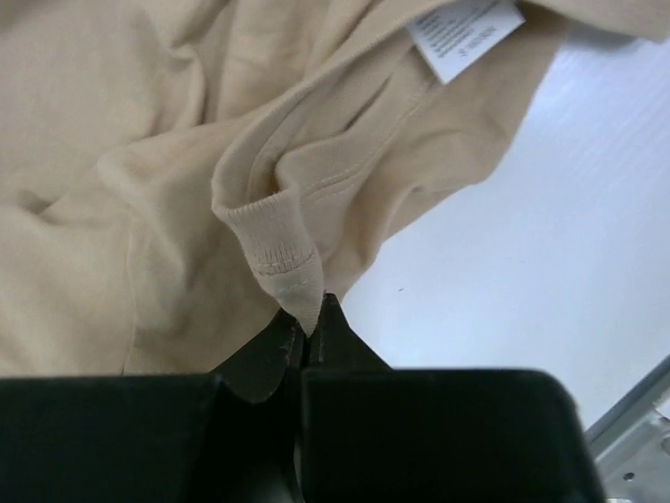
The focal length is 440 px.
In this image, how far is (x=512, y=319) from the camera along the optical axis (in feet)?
0.706

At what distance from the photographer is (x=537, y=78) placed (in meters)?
0.160

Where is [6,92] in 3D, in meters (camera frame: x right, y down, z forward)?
(-0.121, -0.059, 0.159)

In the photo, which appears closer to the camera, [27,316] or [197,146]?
[197,146]

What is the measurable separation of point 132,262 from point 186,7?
0.295ft

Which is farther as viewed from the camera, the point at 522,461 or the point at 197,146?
the point at 197,146

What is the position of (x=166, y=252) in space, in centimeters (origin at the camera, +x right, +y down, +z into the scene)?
(-6.0, 0.0, 15.6)

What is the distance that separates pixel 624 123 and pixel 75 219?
22.6cm

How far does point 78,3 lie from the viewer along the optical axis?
14.7cm

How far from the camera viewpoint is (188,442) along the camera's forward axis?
0.110 feet

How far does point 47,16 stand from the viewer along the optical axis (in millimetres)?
150

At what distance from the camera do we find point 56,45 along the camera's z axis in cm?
15.3

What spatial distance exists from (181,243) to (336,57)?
0.082 m

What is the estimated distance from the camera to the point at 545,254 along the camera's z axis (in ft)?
0.664

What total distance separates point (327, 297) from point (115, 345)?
9.6cm

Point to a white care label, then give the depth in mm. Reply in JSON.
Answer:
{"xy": [465, 30], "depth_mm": 145}

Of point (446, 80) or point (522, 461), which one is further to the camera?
point (446, 80)

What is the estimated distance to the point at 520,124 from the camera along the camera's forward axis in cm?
16.4
